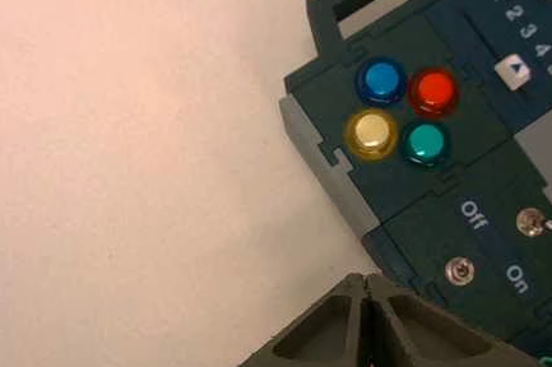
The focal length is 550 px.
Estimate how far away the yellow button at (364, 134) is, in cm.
31.1
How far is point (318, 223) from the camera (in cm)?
39.4
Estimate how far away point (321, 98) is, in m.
0.327
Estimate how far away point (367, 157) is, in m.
0.324
